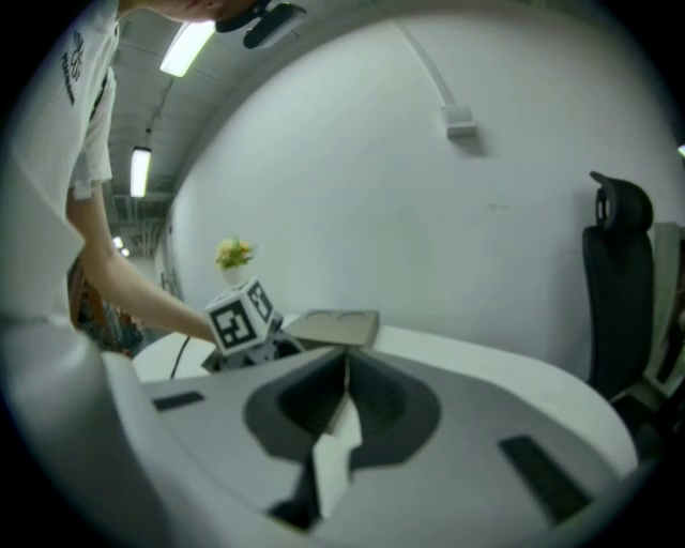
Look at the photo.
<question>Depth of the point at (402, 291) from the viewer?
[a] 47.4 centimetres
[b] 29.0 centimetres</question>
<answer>a</answer>
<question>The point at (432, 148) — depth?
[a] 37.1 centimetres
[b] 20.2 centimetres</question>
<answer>a</answer>
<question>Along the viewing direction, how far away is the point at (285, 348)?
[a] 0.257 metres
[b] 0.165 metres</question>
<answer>a</answer>
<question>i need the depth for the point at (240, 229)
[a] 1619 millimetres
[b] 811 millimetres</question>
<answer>b</answer>
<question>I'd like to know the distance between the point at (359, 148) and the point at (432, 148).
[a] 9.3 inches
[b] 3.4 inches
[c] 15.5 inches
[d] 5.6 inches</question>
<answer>a</answer>
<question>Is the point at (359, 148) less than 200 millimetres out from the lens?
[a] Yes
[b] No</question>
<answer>b</answer>
